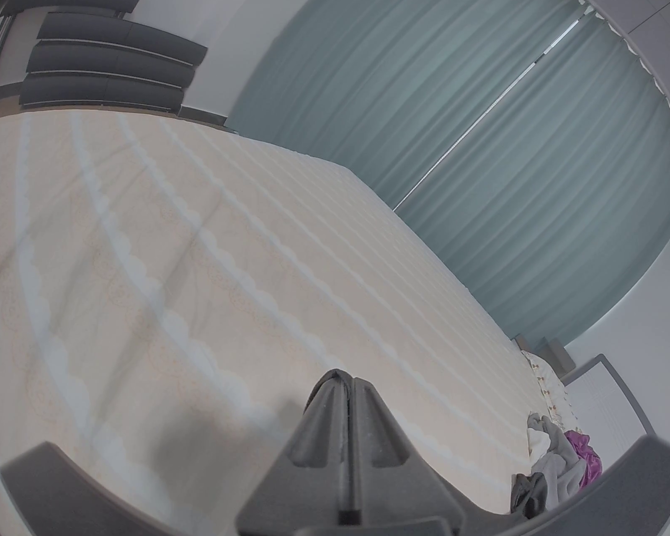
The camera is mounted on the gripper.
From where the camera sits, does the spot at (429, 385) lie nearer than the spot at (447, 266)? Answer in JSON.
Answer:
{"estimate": true}
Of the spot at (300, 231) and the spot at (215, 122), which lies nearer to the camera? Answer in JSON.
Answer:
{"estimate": "spot at (300, 231)"}
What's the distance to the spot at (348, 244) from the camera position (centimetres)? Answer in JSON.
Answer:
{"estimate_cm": 40.3}
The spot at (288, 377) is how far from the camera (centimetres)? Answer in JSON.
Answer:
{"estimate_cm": 15.4}
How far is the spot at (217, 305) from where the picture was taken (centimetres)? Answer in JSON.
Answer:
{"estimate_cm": 15.9}
